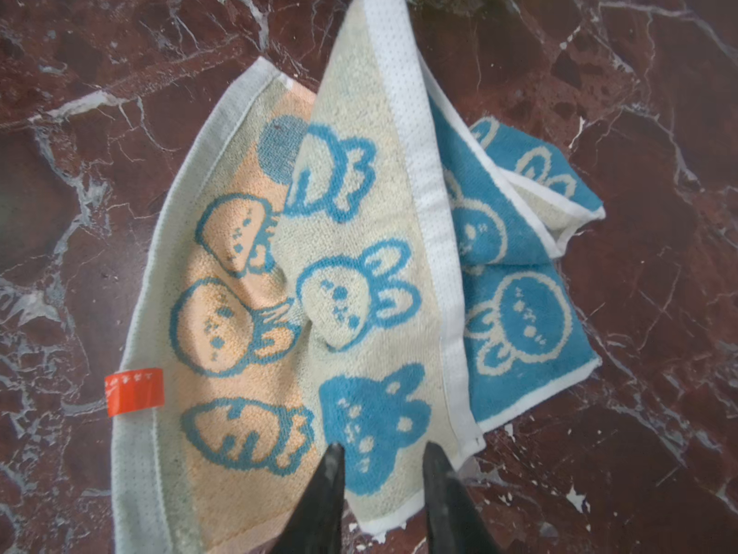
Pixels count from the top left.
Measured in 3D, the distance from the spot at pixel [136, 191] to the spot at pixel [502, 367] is 9.3 inches.
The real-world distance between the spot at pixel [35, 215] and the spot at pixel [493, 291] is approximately 10.5 inches.
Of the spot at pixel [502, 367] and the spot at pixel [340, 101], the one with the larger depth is the spot at pixel [502, 367].
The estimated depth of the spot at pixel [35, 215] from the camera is 7.3 inches.
